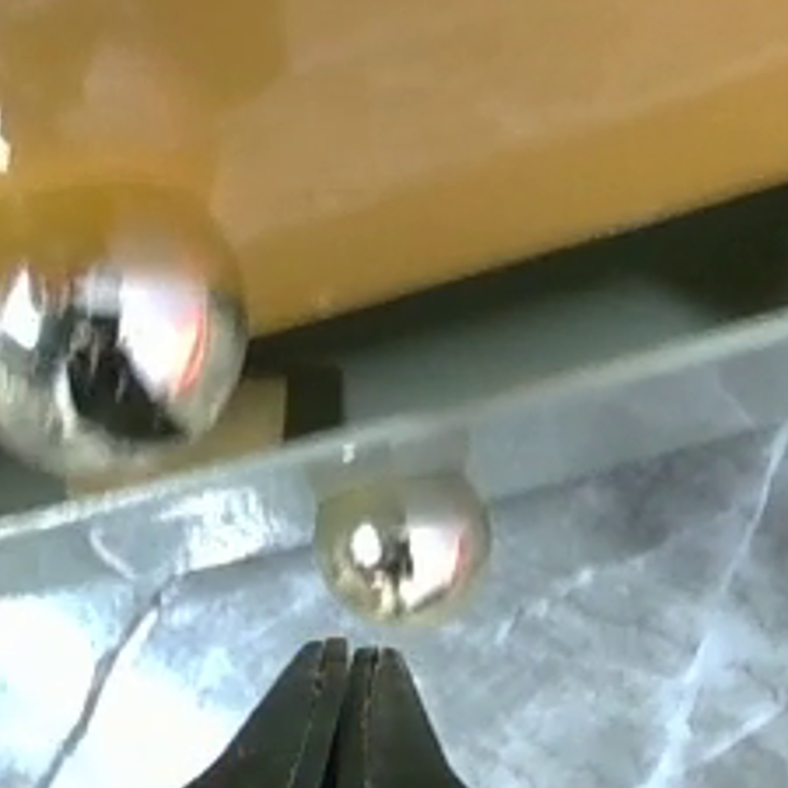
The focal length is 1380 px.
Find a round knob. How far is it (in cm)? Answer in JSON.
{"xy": [408, 541], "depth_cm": 17.2}
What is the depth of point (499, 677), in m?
0.23
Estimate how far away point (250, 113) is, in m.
0.10
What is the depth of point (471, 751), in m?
0.23
